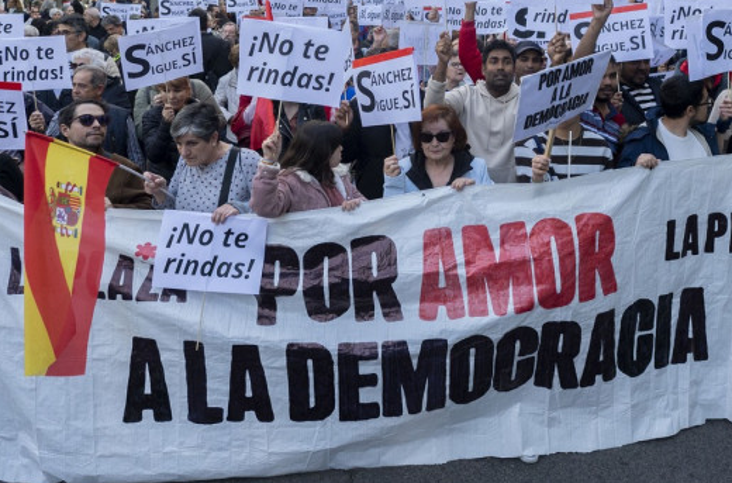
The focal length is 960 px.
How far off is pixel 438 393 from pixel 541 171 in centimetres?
113

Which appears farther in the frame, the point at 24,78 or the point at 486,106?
the point at 24,78

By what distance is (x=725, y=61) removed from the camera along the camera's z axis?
5.87m

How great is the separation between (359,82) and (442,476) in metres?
2.33

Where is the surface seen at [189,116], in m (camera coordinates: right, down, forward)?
(-0.87, -0.62, 4.72)

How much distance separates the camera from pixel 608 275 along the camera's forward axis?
180 inches

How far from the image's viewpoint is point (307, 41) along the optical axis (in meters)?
5.03

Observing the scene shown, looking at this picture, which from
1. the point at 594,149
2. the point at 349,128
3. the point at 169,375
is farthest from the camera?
the point at 349,128

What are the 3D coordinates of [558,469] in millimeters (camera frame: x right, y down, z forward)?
(870, 1032, 4378)

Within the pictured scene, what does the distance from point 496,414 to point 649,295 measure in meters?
0.96

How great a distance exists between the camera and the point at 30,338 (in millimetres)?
4214

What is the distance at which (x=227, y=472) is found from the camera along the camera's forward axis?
4.32 metres

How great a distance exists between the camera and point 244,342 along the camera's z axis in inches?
169

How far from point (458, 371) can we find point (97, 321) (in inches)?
64.0

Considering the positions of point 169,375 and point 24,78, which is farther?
point 24,78

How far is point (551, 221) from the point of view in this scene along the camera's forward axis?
4.51m

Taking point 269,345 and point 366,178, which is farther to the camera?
point 366,178

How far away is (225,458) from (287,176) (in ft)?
4.26

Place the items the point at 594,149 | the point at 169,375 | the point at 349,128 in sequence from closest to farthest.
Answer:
the point at 169,375 < the point at 594,149 < the point at 349,128

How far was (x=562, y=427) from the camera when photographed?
14.9 ft

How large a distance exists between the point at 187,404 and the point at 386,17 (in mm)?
8471

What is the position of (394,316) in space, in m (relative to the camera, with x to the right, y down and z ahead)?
(0.13, 0.34, 4.38)

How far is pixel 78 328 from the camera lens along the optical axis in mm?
4246
